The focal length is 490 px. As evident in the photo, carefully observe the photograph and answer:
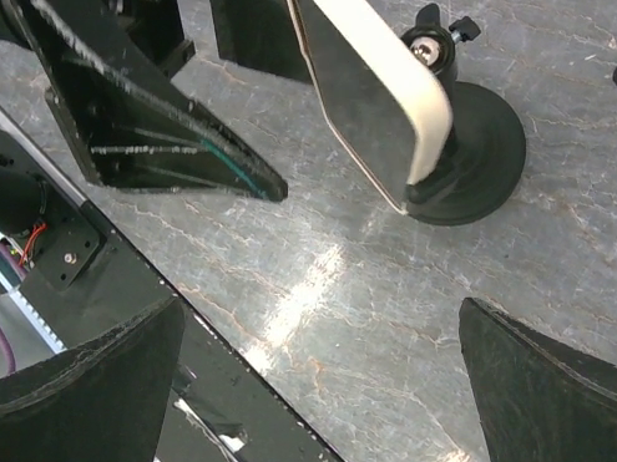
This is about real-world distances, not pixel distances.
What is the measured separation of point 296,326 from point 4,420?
33.6 centimetres

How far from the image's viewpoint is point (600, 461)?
72 millimetres

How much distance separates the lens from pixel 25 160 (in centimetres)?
51.2

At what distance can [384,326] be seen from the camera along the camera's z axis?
1.229 feet

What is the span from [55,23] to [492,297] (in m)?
0.312

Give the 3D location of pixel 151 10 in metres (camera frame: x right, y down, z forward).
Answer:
(-0.072, -0.102, 0.228)

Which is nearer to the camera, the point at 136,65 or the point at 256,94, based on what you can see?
the point at 136,65

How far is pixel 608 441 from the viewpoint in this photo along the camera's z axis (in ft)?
0.228

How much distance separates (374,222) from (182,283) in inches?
7.12

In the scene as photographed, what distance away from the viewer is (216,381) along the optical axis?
41.3 cm

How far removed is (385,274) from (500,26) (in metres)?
0.215

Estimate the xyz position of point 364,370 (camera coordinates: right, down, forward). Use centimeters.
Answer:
(4.4, 10.8, 37.4)

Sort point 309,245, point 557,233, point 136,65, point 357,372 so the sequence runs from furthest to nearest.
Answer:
point 309,245, point 357,372, point 557,233, point 136,65

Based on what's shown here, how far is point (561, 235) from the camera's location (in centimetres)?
34.2

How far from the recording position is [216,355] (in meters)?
0.417

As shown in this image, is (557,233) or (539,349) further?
(557,233)

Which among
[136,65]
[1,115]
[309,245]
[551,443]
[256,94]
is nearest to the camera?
[551,443]

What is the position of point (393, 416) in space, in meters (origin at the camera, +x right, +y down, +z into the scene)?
(0.064, 0.140, 0.362)

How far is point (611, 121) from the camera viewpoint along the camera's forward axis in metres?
0.342

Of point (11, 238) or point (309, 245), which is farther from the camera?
point (11, 238)

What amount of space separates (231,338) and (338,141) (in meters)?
0.190

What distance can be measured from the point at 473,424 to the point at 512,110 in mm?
235

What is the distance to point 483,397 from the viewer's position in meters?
0.124
